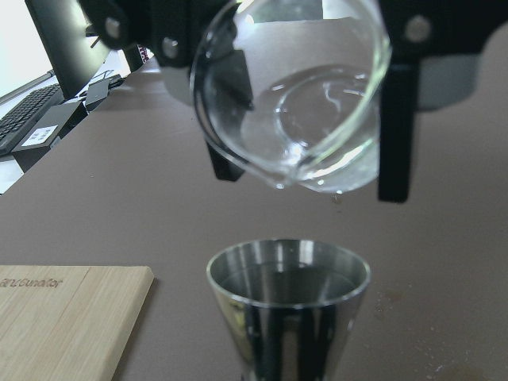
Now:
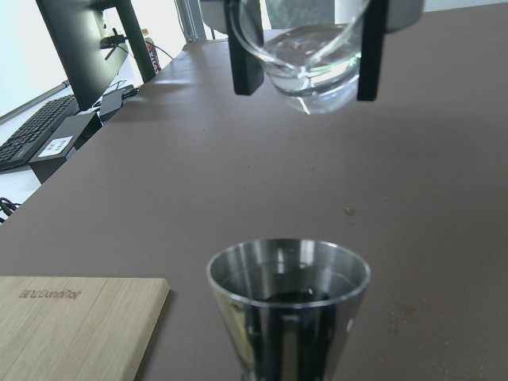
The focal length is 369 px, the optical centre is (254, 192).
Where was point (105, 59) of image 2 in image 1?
[90, 47]
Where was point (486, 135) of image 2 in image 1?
[473, 125]
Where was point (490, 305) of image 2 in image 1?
[475, 291]
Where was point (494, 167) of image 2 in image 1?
[481, 156]
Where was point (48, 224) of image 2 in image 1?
[31, 212]
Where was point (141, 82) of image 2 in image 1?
[128, 72]
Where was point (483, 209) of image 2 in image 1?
[470, 197]
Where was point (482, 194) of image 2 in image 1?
[468, 183]
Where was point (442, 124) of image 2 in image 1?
[430, 114]
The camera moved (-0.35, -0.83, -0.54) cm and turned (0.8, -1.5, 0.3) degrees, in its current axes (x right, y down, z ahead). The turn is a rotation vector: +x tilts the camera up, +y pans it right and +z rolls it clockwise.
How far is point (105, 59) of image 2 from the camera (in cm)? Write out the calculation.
Same point in image 1: (90, 47)
Lens distortion: small
Without the rotation = (90, 47) rotated by (-0.8, 1.5, -0.3) degrees = (102, 55)
Disparity in y = 55 - 59 = -4 px, too small to triangulate
Depth: about 90.5 cm
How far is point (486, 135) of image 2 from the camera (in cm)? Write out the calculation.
Same point in image 1: (473, 125)
Lens distortion: small
Without the rotation = (473, 125) rotated by (-0.8, 1.5, -0.3) degrees = (485, 128)
Disparity in y = 128 - 135 = -7 px, too small to triangulate
Depth: about 50.9 cm
